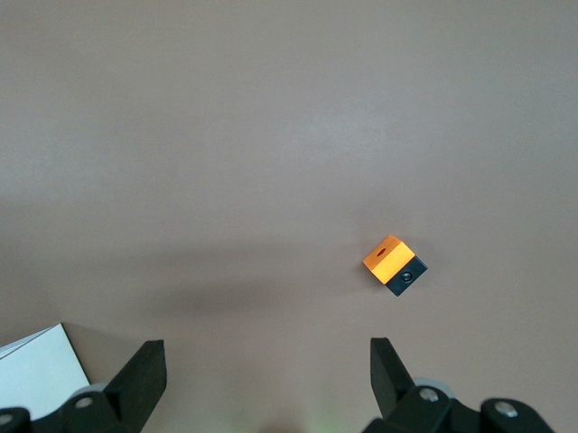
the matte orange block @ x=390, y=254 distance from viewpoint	575 mm
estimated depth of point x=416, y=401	101 mm
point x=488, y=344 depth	668 mm
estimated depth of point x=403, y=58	610 mm
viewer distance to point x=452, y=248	648 mm
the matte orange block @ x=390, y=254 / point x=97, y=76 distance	599 mm
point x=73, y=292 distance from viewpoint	660 mm
